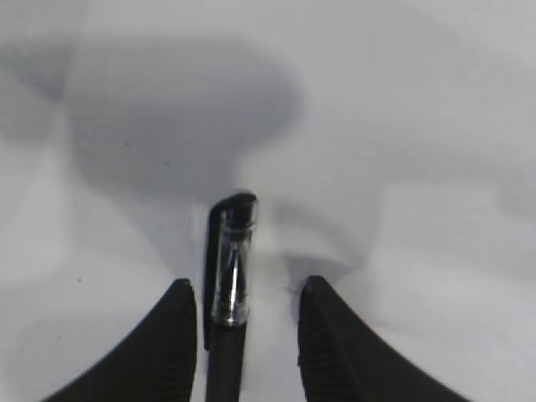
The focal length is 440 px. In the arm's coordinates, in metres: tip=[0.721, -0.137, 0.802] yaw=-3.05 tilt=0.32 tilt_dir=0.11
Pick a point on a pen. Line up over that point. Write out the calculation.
Pen: at (226, 306)
Spot straight below the gripper: (243, 290)
Error right in the image ≈ -0.003 m
Error up in the image ≈ -0.004 m
Image right, in the arm's axes = (cos(yaw), sin(yaw)) = (cos(-3.05), sin(-3.05)) = (-0.996, -0.091)
Image up, in the arm's axes = (-sin(yaw), cos(yaw)) = (0.091, -0.996)
Move = error right × image right + error up × image up = -0.003 × (-0.996, -0.091) + (-0.004) × (0.091, -0.996) = (0.003, 0.004) m
New position = tip + move = (0.721, -0.137) + (0.003, 0.004) = (0.724, -0.133) m
Distance to move = √(0.003² + 0.004²) = 0.005 m
Lined up to begin with (within 0.02 m)? 0.005 < 0.02, so yes
